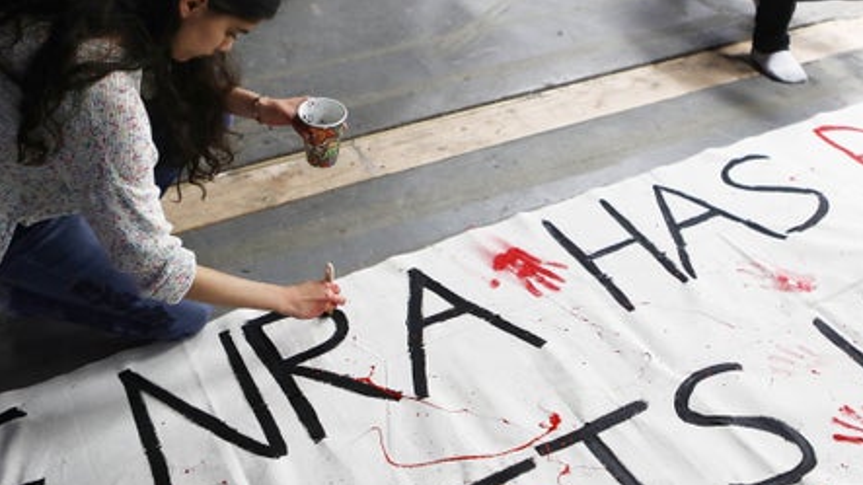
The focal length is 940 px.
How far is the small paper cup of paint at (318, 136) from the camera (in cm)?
194.7
